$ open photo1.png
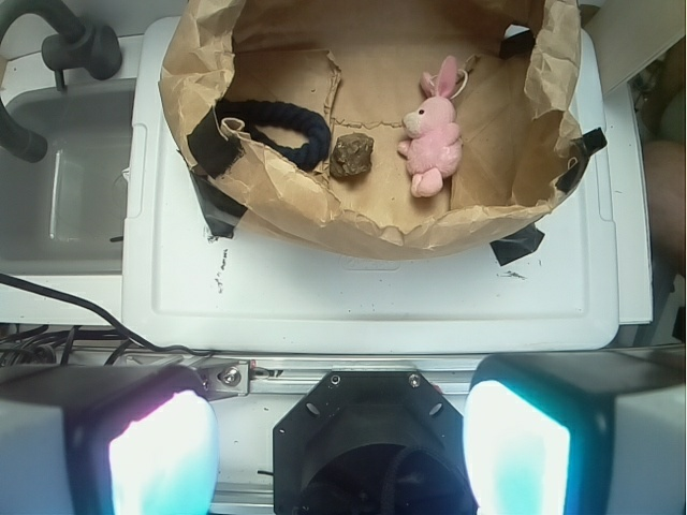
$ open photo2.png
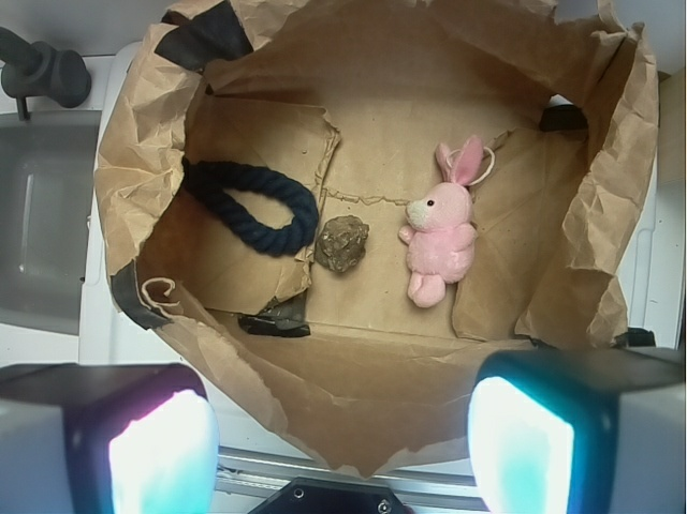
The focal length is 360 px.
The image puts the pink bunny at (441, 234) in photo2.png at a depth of 0.216 m.
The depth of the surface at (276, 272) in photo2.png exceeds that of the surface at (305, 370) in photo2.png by 0.052 m.
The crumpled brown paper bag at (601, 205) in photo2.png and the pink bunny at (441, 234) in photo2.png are 0.088 m apart.
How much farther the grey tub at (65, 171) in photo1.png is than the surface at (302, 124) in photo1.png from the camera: 0.095 m.
